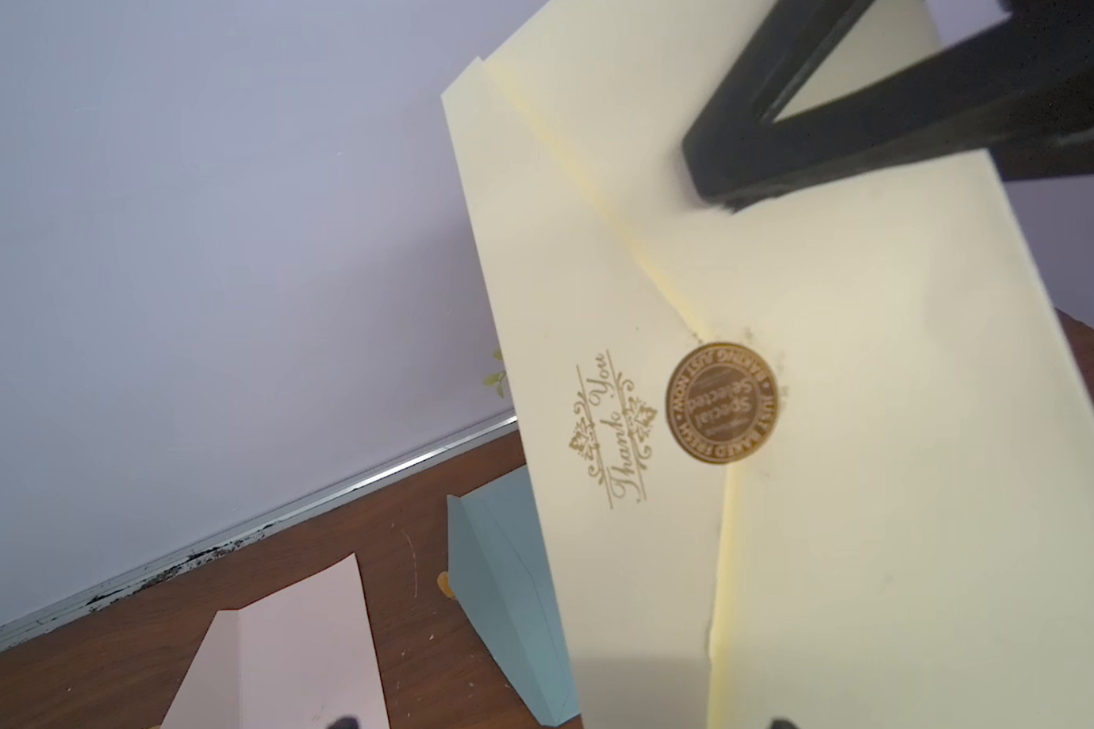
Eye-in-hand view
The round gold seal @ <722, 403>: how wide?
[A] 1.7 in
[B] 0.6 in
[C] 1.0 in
C
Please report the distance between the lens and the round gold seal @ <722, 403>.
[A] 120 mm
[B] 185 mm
A
